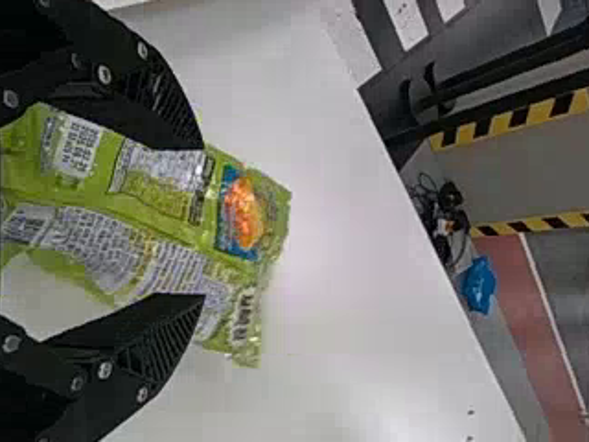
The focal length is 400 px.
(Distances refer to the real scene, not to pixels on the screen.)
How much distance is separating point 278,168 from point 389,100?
1730 mm

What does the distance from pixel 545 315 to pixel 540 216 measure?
1.80m

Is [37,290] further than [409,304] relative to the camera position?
No

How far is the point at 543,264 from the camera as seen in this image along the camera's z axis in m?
3.53

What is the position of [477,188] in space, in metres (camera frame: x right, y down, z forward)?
(1.044, -0.184, 2.184)

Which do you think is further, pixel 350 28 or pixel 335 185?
pixel 350 28

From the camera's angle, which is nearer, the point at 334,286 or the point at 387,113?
the point at 334,286

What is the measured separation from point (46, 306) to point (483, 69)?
97.69 inches

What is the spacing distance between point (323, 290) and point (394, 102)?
178.1cm

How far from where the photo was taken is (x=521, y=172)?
1.99 meters

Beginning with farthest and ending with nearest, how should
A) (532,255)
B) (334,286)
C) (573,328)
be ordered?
1. (573,328)
2. (532,255)
3. (334,286)

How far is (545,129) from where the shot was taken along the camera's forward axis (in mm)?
1811

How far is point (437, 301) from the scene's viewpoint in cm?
61.1

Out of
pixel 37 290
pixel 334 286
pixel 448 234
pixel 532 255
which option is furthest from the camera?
pixel 532 255

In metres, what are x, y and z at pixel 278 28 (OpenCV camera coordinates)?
(-0.016, -0.212, 0.442)

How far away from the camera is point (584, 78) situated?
102.7cm

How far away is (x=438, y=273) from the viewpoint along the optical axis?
2.055ft

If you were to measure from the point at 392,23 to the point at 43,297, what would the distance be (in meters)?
2.25

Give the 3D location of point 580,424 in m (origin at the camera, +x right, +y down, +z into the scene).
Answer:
(2.880, 2.057, 3.739)

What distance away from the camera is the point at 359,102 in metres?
0.53

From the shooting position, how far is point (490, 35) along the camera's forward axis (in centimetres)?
332.2

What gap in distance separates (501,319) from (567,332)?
6.172 feet

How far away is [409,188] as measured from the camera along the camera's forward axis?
6.544 ft
